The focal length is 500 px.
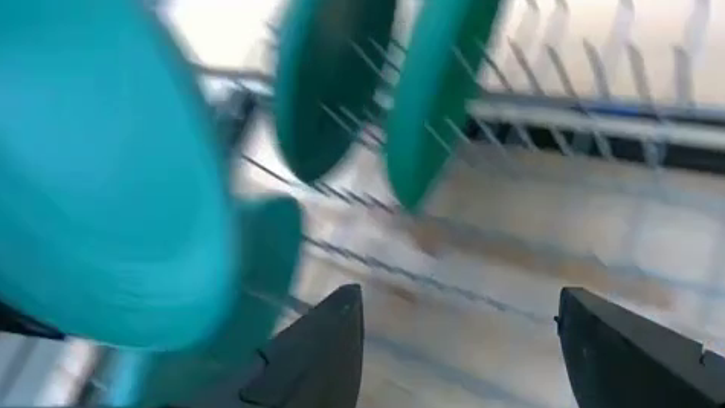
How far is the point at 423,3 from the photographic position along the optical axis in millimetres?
310

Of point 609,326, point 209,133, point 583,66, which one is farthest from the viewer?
point 583,66

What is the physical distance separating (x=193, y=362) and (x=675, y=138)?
1.574 feet

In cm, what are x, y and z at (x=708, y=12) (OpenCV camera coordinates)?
(34.0, -18.8, 45.4)

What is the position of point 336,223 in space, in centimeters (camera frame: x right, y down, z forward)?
(-3.0, 2.6, 62.8)

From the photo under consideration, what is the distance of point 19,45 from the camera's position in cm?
25.1

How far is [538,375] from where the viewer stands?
420 millimetres

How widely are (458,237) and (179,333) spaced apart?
32.4 centimetres

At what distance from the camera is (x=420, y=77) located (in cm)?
31.2

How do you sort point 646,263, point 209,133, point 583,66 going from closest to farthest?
point 209,133, point 646,263, point 583,66

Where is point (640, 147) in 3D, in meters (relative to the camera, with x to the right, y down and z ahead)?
(0.260, -0.053, 0.437)

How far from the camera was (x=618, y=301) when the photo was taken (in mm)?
403

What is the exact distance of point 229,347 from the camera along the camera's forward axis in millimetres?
512

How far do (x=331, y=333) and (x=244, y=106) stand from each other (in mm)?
786

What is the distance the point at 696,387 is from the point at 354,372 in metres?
0.061

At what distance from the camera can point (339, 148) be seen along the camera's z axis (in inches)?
21.97

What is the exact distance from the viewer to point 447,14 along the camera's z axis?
0.301m

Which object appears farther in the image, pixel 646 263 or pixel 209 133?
pixel 646 263

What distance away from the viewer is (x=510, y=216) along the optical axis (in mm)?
493

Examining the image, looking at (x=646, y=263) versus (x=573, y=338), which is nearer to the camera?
(x=573, y=338)

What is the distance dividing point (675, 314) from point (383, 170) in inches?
10.49

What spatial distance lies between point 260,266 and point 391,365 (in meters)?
0.169
